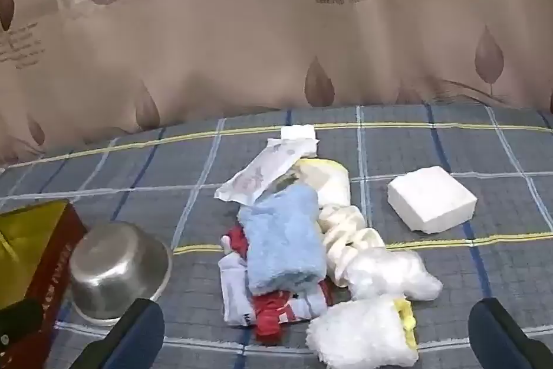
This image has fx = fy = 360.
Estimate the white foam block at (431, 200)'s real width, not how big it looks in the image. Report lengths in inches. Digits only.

3.0

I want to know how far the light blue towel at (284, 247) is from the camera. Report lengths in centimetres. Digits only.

27.6

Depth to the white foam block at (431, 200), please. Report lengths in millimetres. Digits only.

350

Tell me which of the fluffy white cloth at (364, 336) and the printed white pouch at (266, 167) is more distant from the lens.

printed white pouch

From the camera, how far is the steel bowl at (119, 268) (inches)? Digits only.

11.8

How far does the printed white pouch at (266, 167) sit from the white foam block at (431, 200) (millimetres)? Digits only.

166

